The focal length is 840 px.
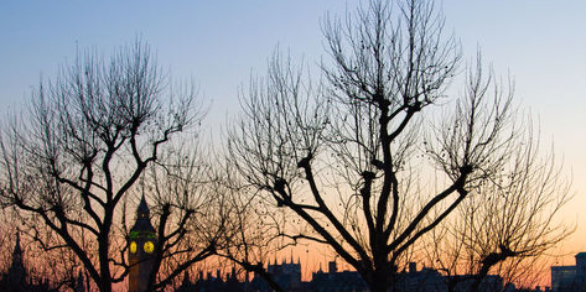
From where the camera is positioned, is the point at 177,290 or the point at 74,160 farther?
the point at 177,290

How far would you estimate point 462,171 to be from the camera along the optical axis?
12.4 meters

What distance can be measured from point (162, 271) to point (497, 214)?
1439 centimetres

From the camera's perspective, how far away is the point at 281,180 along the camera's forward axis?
13.2 m

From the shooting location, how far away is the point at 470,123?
42.3ft

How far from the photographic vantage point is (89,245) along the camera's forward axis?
22793 mm

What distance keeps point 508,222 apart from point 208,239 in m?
7.52

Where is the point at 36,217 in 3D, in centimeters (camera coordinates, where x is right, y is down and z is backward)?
(-627, 174, -2047)

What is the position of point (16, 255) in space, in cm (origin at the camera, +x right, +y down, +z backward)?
(-924, 367, -2797)

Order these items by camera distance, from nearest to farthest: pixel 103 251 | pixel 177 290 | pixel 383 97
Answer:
pixel 383 97 → pixel 103 251 → pixel 177 290

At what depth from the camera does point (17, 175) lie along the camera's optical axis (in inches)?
761

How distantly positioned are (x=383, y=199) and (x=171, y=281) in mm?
9272

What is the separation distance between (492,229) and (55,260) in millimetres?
13784

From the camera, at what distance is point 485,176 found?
41.9ft

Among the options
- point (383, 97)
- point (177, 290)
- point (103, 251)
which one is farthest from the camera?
point (177, 290)

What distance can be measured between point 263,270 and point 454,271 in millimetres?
3128

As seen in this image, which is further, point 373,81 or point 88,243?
point 88,243

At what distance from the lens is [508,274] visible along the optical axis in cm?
1414

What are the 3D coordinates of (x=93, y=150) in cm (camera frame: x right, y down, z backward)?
(-449, 10, -1886)

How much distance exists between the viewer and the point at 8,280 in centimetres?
2689

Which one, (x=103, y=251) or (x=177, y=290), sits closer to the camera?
(x=103, y=251)

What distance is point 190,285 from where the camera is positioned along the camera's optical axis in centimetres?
2355

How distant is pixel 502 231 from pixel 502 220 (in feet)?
0.74
